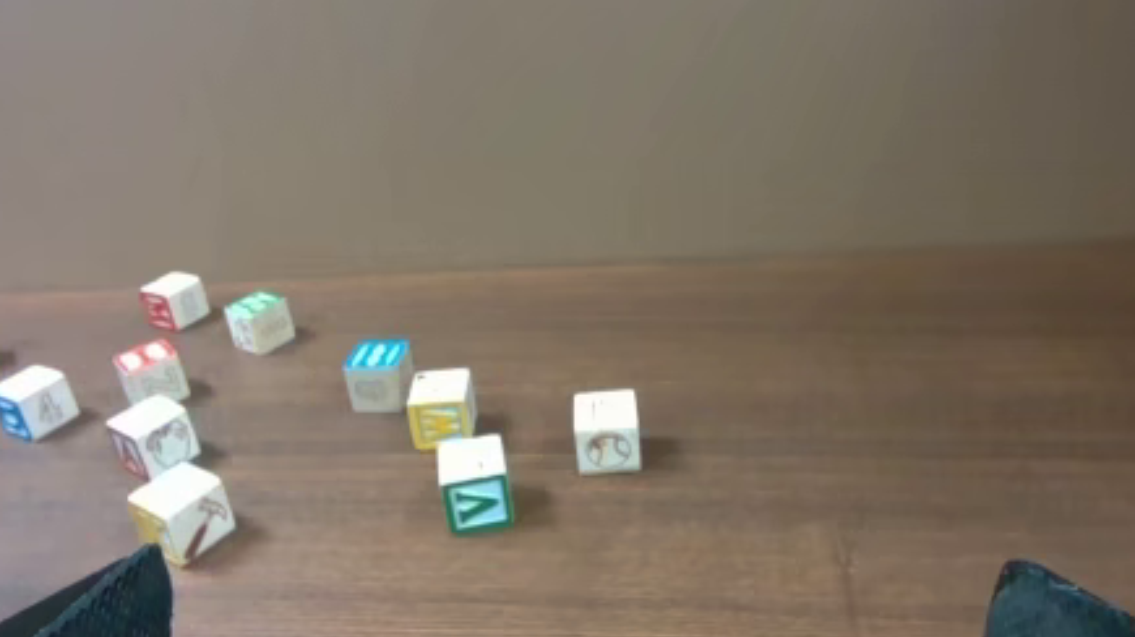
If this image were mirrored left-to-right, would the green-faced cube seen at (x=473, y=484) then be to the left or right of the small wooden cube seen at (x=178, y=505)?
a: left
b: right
a: left

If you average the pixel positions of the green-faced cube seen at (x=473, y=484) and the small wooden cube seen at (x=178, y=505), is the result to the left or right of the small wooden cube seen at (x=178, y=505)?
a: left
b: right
b: right

